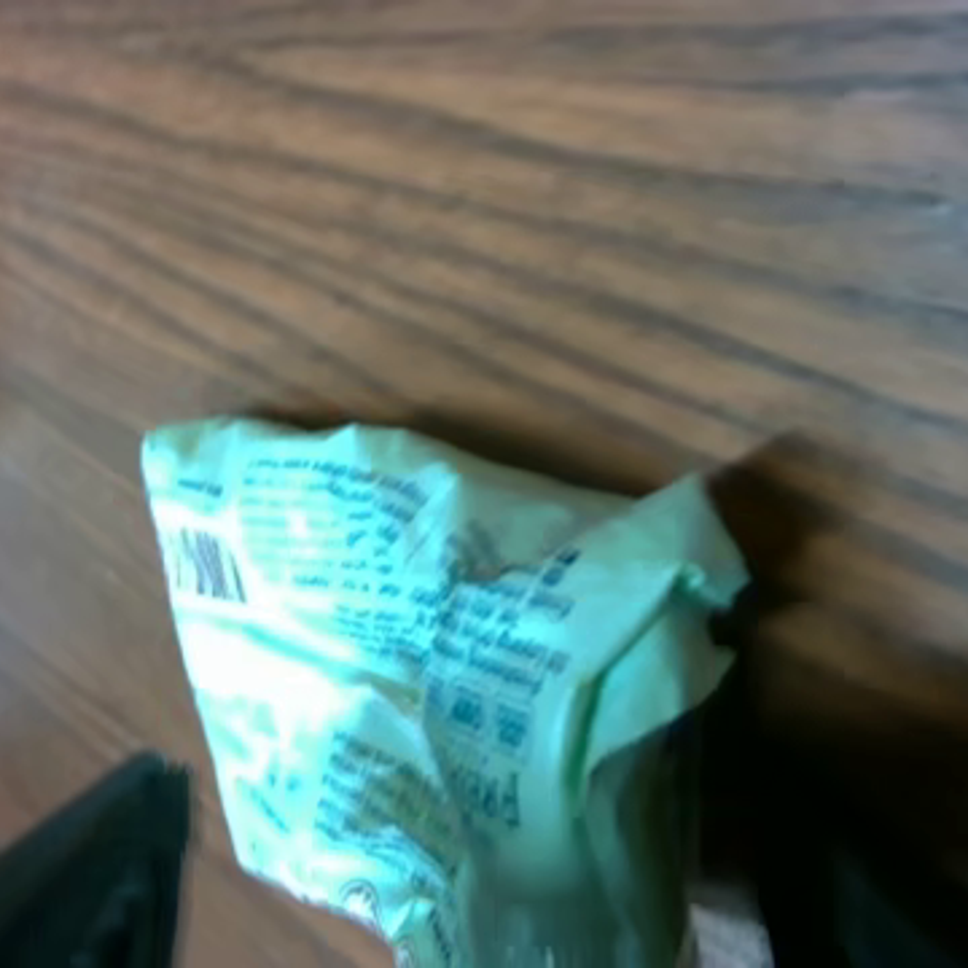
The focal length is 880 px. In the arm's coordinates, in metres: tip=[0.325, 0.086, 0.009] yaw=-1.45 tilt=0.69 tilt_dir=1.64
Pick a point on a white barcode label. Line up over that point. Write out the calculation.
White barcode label: at (205, 576)
Where the gripper would land: (602, 705)
Error right in the image ≈ -0.053 m
Error up in the image ≈ 0.008 m
Image right, in the arm's axes = (cos(yaw), sin(yaw)) = (cos(-1.45), sin(-1.45)) = (0.121, -0.993)
Image up, in the arm's axes = (-sin(yaw), cos(yaw)) = (0.993, 0.121)
Move = error right × image right + error up × image up = -0.053 × (0.121, -0.993) + 0.008 × (0.993, 0.121) = (0.002, 0.054) m
Target = tip + move = (0.325, 0.086) + (0.002, 0.054) = (0.327, 0.140) m
Length of the move = √(0.002² + 0.054²) = 0.054 m
Lined up to begin with (within 0.02 m)? 0.054 ≥ 0.02, so no
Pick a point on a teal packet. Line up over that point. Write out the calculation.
Teal packet: at (520, 673)
Where the gripper would land: (602, 705)
Error right in the image ≈ 0.013 m (as if seen from straight overhead; perspective puts the point's pixel left of the landing spot)
Error up in the image ≈ 0.029 m
Image right, in the arm's axes = (cos(yaw), sin(yaw)) = (cos(-1.45), sin(-1.45)) = (0.121, -0.993)
Image up, in the arm's axes = (-sin(yaw), cos(yaw)) = (0.993, 0.121)
Move = error right × image right + error up × image up = 0.013 × (0.121, -0.993) + 0.029 × (0.993, 0.121) = (0.030, -0.009) m
Target = tip + move = (0.325, 0.086) + (0.030, -0.009) = (0.355, 0.077) m
Length of the move = √(0.030² + (-0.009)²) = 0.031 m
Lined up to begin with (within 0.02 m)? 0.031 ≥ 0.02, so no
